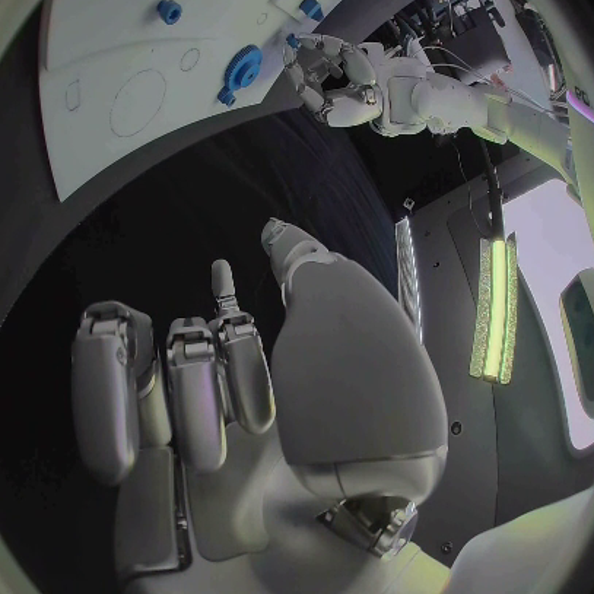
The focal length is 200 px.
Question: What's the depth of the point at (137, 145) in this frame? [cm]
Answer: 15.2 centimetres

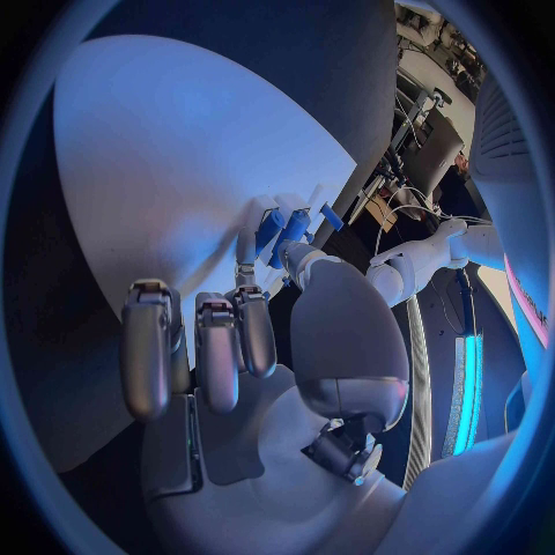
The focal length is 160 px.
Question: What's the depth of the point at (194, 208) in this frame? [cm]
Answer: 7.9 centimetres

